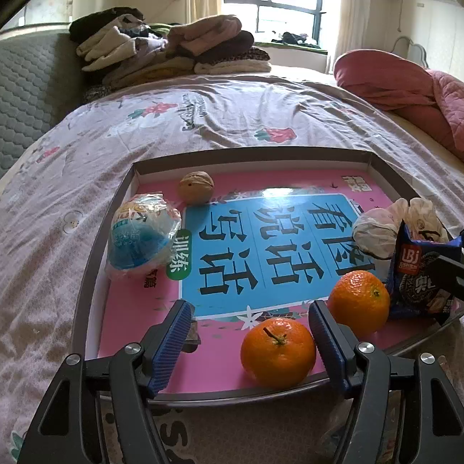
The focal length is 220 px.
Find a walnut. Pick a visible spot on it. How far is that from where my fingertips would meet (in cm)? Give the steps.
Where the fingertips would meet: pixel (251, 303), depth ≈ 13.1 cm
Walnut: pixel (194, 188), depth ≈ 19.1 cm
Ahead = object depth - fingertip depth = 19.1 - 13.1 = 6.0 cm
Right of the fingertips ≈ -5.1 cm
Down from the fingertips ≈ -8.7 cm
Total distance = √(ahead² + right² + down²) = √(6.0² + (-5.1)² + (-8.7)²) = 11.7 cm
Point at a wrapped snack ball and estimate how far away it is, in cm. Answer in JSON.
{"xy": [142, 241], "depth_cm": 12.4}
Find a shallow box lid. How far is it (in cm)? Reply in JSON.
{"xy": [98, 254], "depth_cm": 13.7}
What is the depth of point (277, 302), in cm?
14.3
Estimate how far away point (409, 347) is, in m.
0.095
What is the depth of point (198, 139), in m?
0.299
